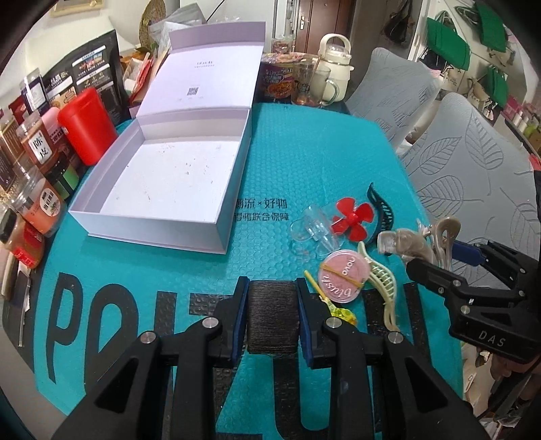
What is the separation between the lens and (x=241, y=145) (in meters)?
0.254

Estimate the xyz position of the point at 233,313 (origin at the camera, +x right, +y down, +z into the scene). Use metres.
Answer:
(-0.016, 0.038, 0.086)

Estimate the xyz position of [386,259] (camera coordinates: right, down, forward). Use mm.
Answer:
(147, 38, 229)

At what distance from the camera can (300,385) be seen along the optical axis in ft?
0.506

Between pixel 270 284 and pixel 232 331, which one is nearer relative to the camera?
pixel 232 331

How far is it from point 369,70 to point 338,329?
0.986 metres

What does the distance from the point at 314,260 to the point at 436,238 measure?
13.3 centimetres

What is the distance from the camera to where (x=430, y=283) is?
0.361 feet

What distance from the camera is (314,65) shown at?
1.237ft

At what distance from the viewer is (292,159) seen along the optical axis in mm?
310

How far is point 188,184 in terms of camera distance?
0.893ft

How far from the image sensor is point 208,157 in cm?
30.3

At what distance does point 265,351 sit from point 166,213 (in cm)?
21.8

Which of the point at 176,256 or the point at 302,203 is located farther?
the point at 302,203

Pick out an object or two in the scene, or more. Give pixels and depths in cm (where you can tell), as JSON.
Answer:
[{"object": "red propeller", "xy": [352, 218], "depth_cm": 22.8}, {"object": "pink round compact", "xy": [342, 276], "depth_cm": 19.8}, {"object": "open white box", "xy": [162, 190], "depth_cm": 26.6}, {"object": "red canister", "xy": [88, 125]}, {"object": "cream hair clip", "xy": [382, 281], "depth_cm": 20.1}, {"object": "yellow stick", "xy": [325, 298]}]

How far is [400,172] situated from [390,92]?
48.5 centimetres

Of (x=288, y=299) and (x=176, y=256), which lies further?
(x=176, y=256)

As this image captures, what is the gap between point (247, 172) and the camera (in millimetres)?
291
